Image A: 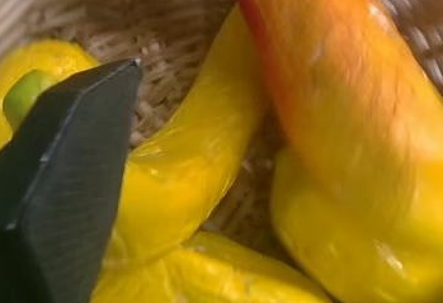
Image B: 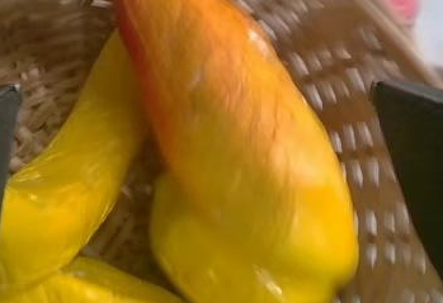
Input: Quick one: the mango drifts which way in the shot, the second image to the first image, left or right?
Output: right
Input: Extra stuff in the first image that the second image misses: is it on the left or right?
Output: left
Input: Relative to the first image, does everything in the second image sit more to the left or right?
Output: left
